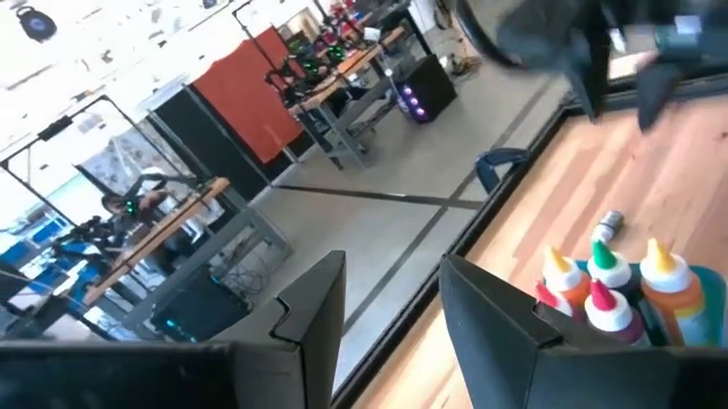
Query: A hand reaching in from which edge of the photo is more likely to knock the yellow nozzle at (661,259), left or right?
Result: right
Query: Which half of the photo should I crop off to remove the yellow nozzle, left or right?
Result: right
